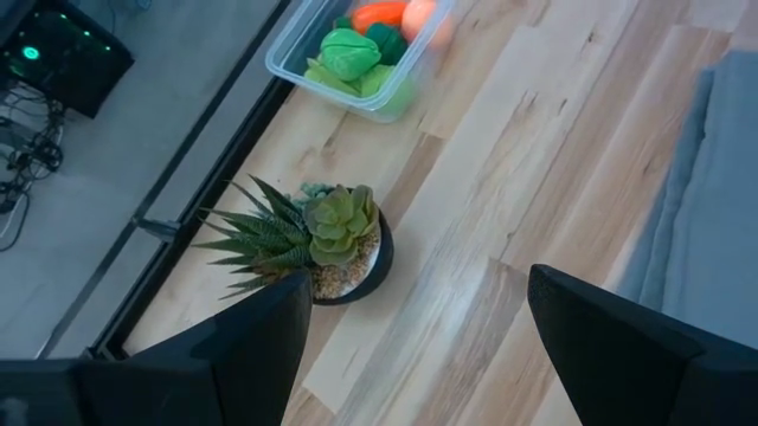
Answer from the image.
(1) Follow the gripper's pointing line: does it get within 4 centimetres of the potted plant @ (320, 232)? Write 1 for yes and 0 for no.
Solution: 0
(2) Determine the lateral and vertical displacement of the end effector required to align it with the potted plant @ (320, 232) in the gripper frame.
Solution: left by 6.0 centimetres, down by 6.0 centimetres
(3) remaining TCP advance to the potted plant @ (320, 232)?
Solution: 18.6 centimetres
